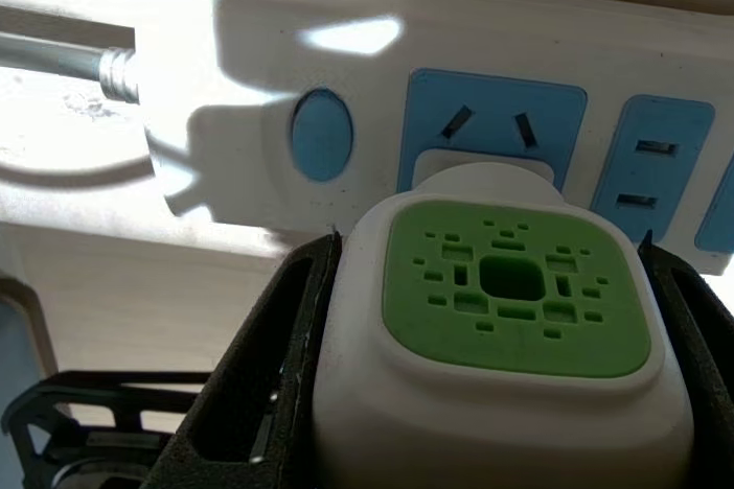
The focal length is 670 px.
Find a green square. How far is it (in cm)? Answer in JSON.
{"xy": [512, 298], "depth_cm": 9.5}
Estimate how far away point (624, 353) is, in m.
0.082
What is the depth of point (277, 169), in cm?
15.3
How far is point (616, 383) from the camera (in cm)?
7.9
